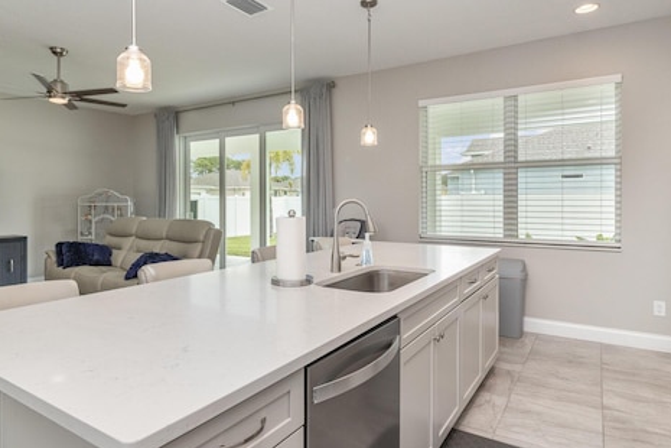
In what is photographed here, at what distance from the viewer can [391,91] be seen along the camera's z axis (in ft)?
16.0

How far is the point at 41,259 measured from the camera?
6.26m

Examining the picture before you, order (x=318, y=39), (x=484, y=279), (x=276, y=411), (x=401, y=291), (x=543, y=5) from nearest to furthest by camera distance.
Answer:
(x=276, y=411) → (x=401, y=291) → (x=484, y=279) → (x=543, y=5) → (x=318, y=39)

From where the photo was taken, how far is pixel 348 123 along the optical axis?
518 centimetres

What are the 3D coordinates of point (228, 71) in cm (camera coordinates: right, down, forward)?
(-126, -179, 496)

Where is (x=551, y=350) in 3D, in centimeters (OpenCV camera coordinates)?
(179, 104, 377)

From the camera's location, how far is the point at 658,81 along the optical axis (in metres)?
3.69

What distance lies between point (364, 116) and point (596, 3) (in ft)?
7.96

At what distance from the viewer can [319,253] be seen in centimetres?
305

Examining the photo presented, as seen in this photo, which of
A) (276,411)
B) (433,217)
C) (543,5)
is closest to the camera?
(276,411)

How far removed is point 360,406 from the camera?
1361mm

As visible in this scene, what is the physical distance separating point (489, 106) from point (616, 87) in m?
1.04

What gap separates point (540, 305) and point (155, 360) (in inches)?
157

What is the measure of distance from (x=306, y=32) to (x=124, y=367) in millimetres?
3472

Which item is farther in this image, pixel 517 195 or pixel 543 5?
pixel 517 195

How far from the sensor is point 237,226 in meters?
6.50

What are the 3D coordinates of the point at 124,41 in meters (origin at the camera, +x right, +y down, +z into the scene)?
(-1.99, -1.72, 3.91)

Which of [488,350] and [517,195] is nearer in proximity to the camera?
[488,350]

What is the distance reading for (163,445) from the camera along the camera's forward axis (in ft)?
2.54

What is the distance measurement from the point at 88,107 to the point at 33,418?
689 cm

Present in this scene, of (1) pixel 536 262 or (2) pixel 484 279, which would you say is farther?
(1) pixel 536 262

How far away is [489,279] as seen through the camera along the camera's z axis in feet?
9.77

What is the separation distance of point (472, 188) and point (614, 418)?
243 cm
